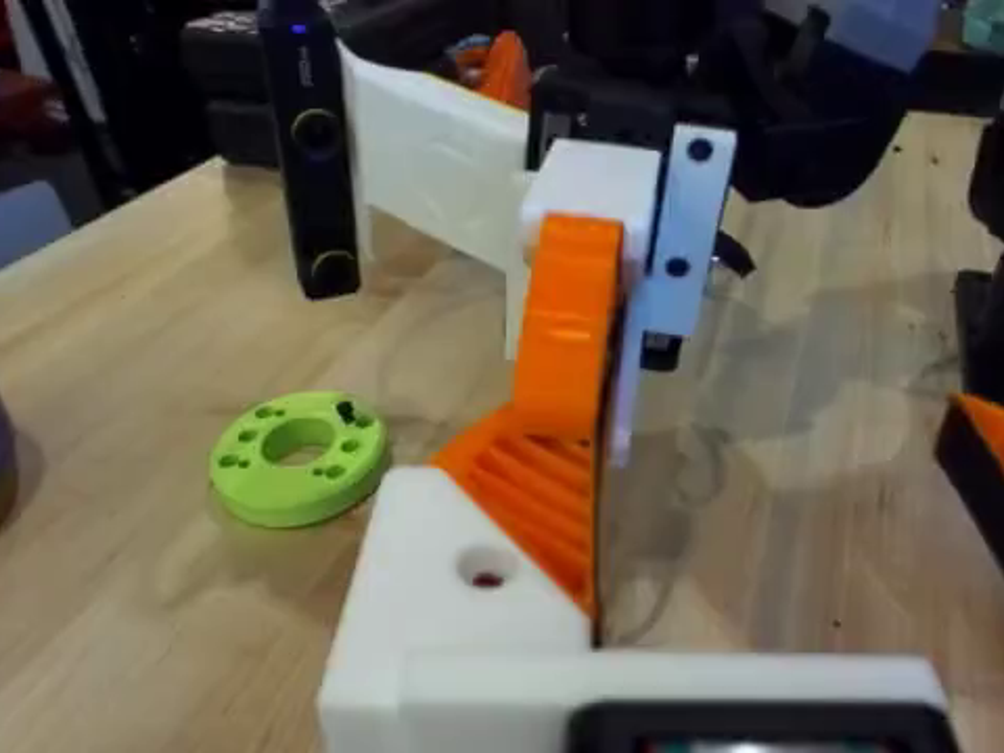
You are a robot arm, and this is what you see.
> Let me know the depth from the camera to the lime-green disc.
Roughly 41.3 cm.
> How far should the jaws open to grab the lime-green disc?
About 8.6 cm across.
